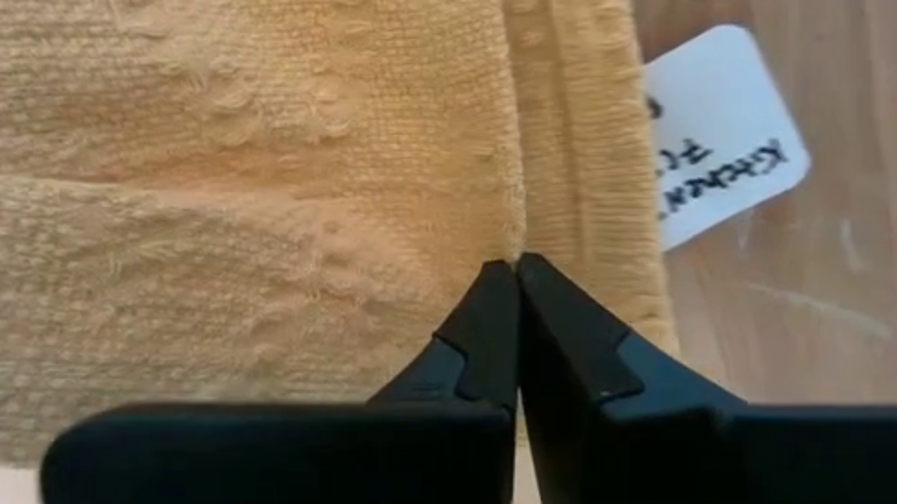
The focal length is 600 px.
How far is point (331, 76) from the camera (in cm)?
10.4
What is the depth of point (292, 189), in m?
0.107
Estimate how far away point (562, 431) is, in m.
0.072
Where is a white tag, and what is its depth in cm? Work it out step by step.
Position in the image: (720, 156)
Edges: (665, 55), (741, 211)
Apparent span = sqrt((741 - 665)^2 + (211 - 55)^2) = 174 px
Actual span ≈ 3.5 cm
Distance from the camera = focal length * actual span / apparent span = 600 * 3.5 / 174 = 12.1 cm
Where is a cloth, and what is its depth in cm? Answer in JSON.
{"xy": [453, 202], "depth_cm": 10.6}
